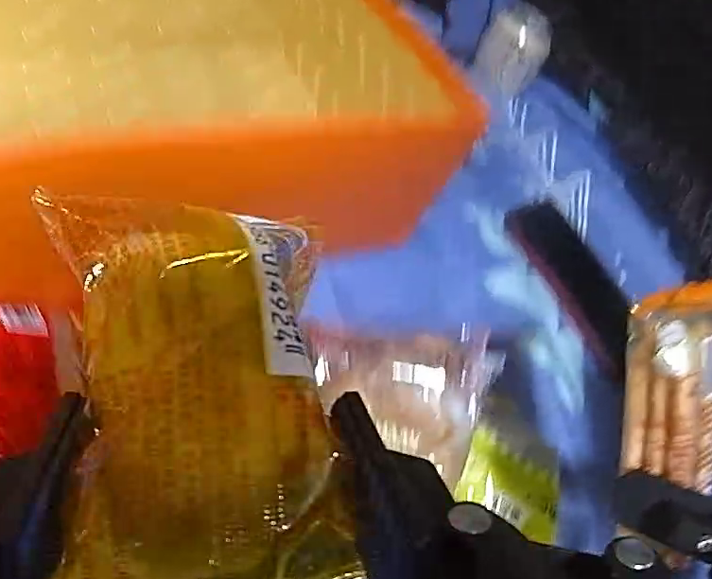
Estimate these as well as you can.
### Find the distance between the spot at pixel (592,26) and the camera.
Roughly 0.547 metres.

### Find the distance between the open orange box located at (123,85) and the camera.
Roughly 0.368 metres.

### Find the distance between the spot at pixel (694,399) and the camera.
Roughly 0.162 metres.

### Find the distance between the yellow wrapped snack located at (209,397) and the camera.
Roughly 0.094 metres.

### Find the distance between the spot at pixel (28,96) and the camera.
Roughly 0.328 metres.

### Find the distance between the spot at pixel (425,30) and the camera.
Roughly 0.520 metres.

